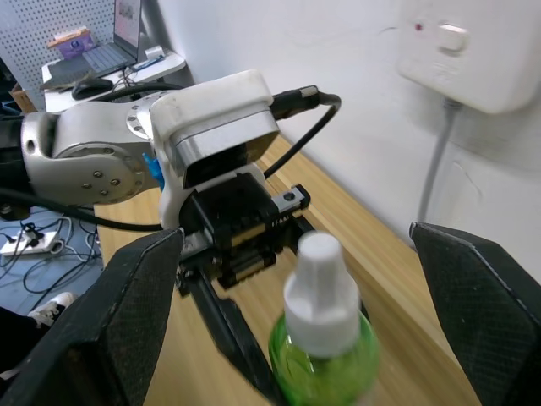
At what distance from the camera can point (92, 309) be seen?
0.062 meters

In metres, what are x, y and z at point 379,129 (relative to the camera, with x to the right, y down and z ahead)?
(0.106, -0.070, 0.320)

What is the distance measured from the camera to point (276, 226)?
0.563 feet

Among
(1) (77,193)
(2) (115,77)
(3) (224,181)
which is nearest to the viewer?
(3) (224,181)

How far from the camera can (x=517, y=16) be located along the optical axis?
6.07 inches

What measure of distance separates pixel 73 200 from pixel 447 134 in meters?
0.271

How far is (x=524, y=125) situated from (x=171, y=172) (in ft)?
0.683

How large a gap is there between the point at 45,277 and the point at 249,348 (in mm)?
1474

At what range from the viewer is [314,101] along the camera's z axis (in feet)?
0.516

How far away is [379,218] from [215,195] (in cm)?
26.1

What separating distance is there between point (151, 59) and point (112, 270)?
39.25 inches

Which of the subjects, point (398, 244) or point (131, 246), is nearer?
point (131, 246)

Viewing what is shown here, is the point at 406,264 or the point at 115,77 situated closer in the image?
the point at 406,264

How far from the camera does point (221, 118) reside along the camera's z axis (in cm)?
12.0

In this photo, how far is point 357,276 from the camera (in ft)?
1.010

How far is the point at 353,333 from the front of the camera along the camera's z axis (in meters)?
0.110

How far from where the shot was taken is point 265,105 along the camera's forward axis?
124 mm

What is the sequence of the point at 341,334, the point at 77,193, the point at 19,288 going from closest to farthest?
the point at 341,334 → the point at 77,193 → the point at 19,288

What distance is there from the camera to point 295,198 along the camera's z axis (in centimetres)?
17.3

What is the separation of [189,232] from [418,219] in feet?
0.778

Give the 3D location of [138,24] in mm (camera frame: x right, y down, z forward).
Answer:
(-369, -497, 911)

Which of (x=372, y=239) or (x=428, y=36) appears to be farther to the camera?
(x=372, y=239)

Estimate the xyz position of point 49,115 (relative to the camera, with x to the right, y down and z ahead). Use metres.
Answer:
(-0.140, -0.055, 0.207)
